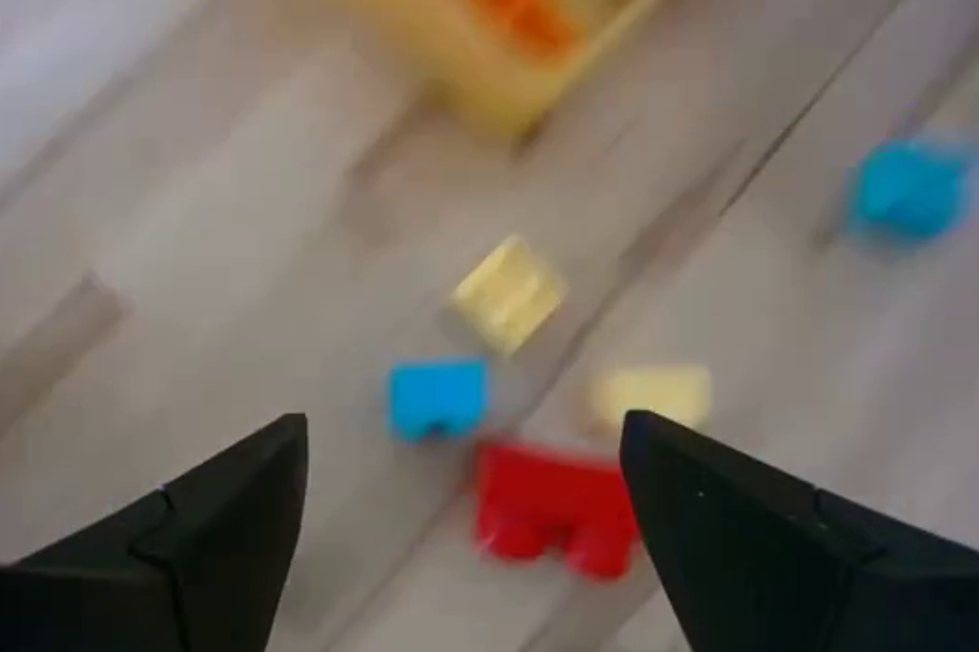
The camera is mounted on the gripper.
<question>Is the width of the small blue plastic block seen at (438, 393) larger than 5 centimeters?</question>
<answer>No</answer>
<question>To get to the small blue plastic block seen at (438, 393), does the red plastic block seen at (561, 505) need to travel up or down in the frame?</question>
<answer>up</answer>
